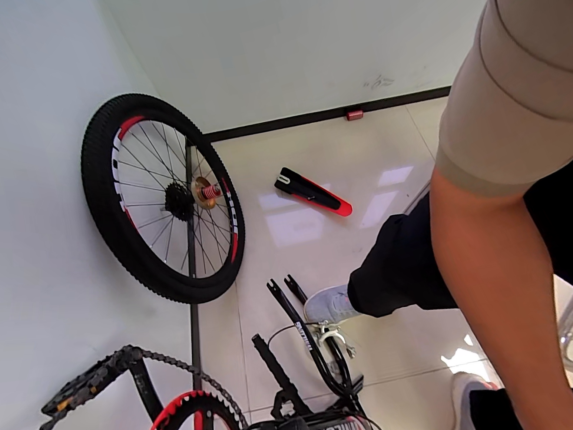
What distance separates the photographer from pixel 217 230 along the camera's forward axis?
795 millimetres

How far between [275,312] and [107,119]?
669 millimetres

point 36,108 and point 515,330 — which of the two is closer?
point 515,330

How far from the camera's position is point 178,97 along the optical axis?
1028mm

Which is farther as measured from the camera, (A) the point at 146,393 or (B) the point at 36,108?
(B) the point at 36,108

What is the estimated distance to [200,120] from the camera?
1.165m

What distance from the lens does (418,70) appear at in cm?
99.1

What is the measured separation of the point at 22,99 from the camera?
773mm

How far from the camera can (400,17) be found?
84.8 centimetres

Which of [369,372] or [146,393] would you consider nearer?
[146,393]

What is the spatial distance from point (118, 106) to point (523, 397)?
28.50 inches

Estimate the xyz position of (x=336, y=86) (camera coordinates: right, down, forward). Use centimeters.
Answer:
(19.3, -49.2, 100.2)

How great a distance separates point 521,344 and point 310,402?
61.2 centimetres

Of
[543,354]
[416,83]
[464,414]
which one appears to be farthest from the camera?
[416,83]

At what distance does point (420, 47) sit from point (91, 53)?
3.451ft

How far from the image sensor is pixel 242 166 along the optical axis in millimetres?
1204

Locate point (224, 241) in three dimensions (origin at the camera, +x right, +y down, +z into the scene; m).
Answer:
(-0.191, 0.083, 0.803)

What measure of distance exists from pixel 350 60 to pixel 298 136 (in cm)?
34.8

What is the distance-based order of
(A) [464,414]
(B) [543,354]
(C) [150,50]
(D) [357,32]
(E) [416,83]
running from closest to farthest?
(B) [543,354], (A) [464,414], (C) [150,50], (D) [357,32], (E) [416,83]

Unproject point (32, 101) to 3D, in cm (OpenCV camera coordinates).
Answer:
(-76.9, -34.5, 79.0)

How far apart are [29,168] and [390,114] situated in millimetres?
1411

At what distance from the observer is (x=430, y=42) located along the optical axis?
0.930 meters

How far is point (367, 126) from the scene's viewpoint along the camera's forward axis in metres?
1.150
